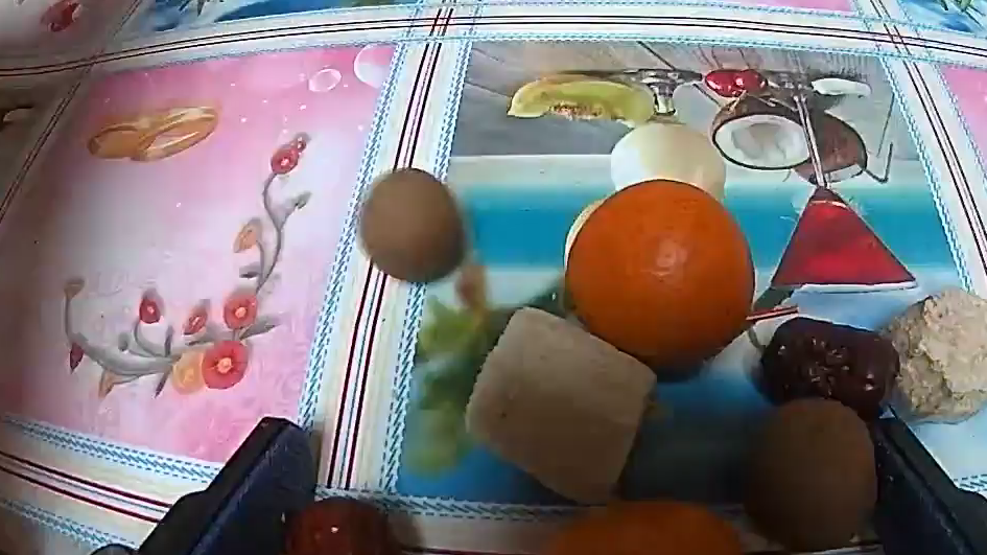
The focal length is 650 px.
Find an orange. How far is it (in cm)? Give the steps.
Pixel: (662, 262)
Endpoints: (582, 226), (746, 316)
Size in pixels = √((746 − 582)² + (316 − 226)²) = 187 px
Physical size ≈ 3.2 cm
Distance from the camera = focal length × physical size / size in pixels = 650 × 3.2 / 187 = 11.1 cm
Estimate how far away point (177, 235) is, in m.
0.14
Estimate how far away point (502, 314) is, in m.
0.13
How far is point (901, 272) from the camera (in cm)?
13.6
